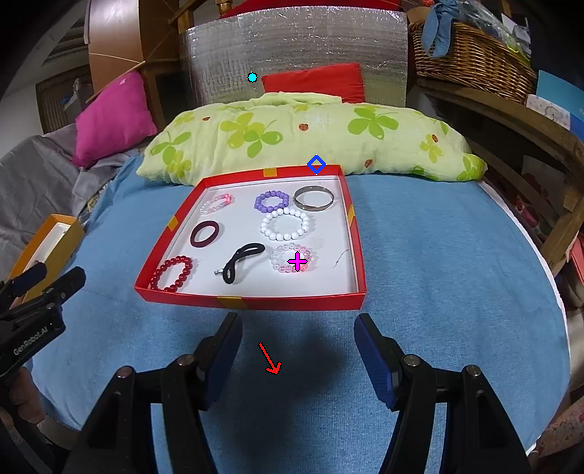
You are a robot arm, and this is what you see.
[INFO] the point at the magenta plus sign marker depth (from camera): 26 centimetres.
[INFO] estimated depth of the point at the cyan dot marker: 74 centimetres.
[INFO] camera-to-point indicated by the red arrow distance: 18 centimetres.
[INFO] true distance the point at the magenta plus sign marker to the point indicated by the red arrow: 13 centimetres.
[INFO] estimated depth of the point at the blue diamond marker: 40 centimetres.
